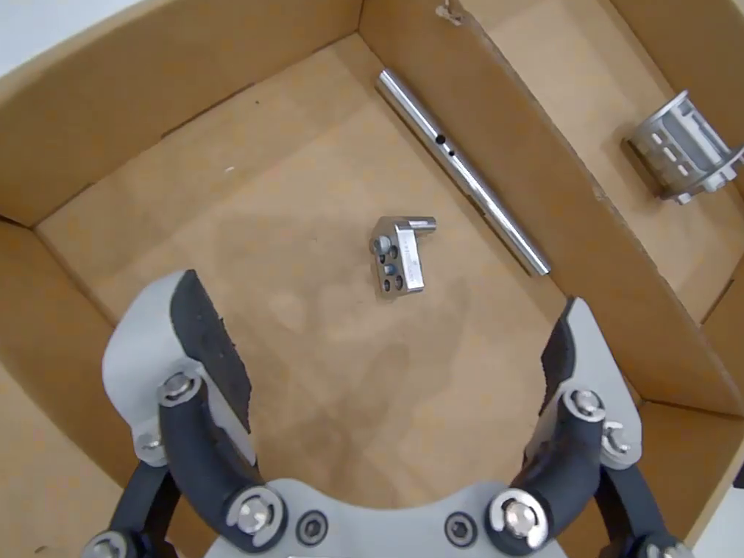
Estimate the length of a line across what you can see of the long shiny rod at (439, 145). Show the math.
Physical span ≈ 15.1 cm
Endpoints: (380, 73), (546, 275)
Span in pixels = √((546 − 380)² + (275 − 73)²) = 261 px
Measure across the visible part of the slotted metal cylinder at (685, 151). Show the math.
Physical span ≈ 6.4 cm
Endpoints: (655, 112), (716, 190)
Span in pixels = √((716 − 655)² + (190 − 112)²) = 99 px
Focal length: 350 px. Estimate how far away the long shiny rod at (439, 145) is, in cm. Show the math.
Distance from the camera = focal length × physical span ÷ span in pixels = 350 × 15.1 ÷ 261 = 20.2 cm
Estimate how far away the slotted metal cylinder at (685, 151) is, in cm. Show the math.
Distance from the camera = focal length × physical span ÷ span in pixels = 350 × 6.4 ÷ 99 = 22.6 cm
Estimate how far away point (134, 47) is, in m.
0.12
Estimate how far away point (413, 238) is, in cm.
17.7
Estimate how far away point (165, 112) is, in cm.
16.1
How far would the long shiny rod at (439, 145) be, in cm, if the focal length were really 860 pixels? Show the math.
Distance from the camera = focal length × physical span ÷ span in pixels = 860 × 15.1 ÷ 261 = 49.8 cm
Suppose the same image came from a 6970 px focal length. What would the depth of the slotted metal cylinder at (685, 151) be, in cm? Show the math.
Distance from the camera = focal length × physical span ÷ span in pixels = 6970 × 6.4 ÷ 99 = 450.6 cm
